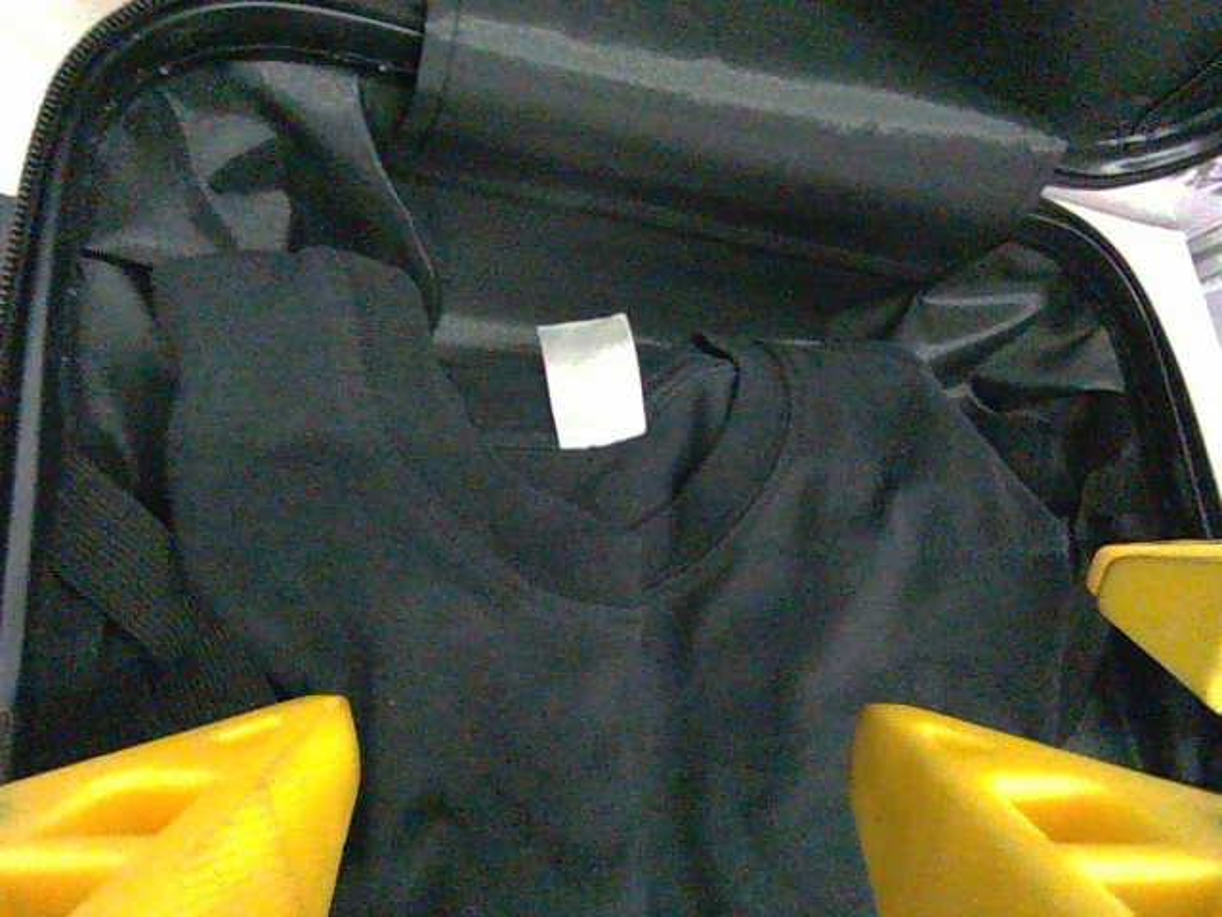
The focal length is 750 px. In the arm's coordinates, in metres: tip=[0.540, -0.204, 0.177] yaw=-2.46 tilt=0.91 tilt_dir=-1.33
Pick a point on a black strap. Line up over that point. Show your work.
Black strap: pixel (134, 595)
Where the gripper would land: (411, 735)
Gap right in the image: about -0.058 m
Gap up in the image: about 0.025 m
Image right, in the arm's axes = (cos(yaw), sin(yaw)) = (cos(-2.46), sin(-2.46)) = (-0.777, -0.630)
Image up, in the arm's axes = (-sin(yaw), cos(yaw)) = (0.630, -0.777)
Move = gap right * image right + gap up * image up = -0.058 * (-0.777, -0.630) + 0.025 * (0.630, -0.777) = (0.061, 0.017) m
New position = tip + move = (0.540, -0.204) + (0.061, 0.017) = (0.601, -0.187) m
Distance to move = sqrt(0.061^2 + 0.017^2) = 0.063 m
Lined up before moving (within 0.02 m)? 0.063 >= 0.02, so no
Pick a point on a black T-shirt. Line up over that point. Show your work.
Black T-shirt: pixel (631, 633)
Where the gripper would land: (411, 735)
Gap right in the image: about 0.060 m
Gap up in the image: about 0.027 m
Image right, in the arm's axes = (cos(yaw), sin(yaw)) = (cos(-2.46), sin(-2.46)) = (-0.777, -0.630)
Image up, in the arm's axes = (-sin(yaw), cos(yaw)) = (0.630, -0.777)
Move = gap right * image right + gap up * image up = 0.060 * (-0.777, -0.630) + 0.027 * (0.630, -0.777) = (-0.030, -0.059) m
New position = tip + move = (0.540, -0.204) + (-0.030, -0.059) = (0.510, -0.263) m
Distance to move = sqrt((-0.030)^2 + (-0.059)^2) = 0.066 m
Lined up before moving (within 0.02 m)? 0.066 >= 0.02, so no
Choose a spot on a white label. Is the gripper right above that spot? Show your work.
White label: pixel (589, 379)
Where the gripper would land: (411, 735)
Gap right in the image: about 0.050 m
Gap up in the image: about 0.106 m
Image right, in the arm's axes = (cos(yaw), sin(yaw)) = (cos(-2.46), sin(-2.46)) = (-0.777, -0.630)
Image up, in the arm's axes = (-sin(yaw), cos(yaw)) = (0.630, -0.777)
Move = gap right * image right + gap up * image up = 0.050 * (-0.777, -0.630) + 0.106 * (0.630, -0.777) = (0.028, -0.114) m
New position = tip + move = (0.540, -0.204) + (0.028, -0.114) = (0.568, -0.318) m
Distance to move = sqrt(0.028^2 + (-0.114)^2) = 0.117 m
Lined up (within 0.02 m)? 0.117 >= 0.02, so no
